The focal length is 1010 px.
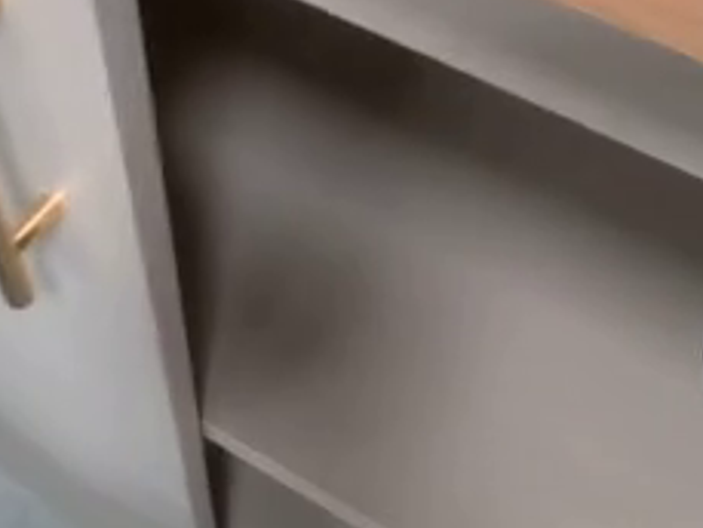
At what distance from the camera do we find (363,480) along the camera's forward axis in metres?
0.52

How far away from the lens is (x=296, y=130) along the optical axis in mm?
621

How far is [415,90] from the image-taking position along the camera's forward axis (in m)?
0.63

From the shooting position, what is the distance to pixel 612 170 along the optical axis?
597 millimetres

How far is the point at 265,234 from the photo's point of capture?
1.943 ft

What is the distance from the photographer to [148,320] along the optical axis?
0.42 meters

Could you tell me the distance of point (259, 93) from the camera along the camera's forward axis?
0.64 m

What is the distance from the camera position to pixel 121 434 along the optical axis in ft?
1.81
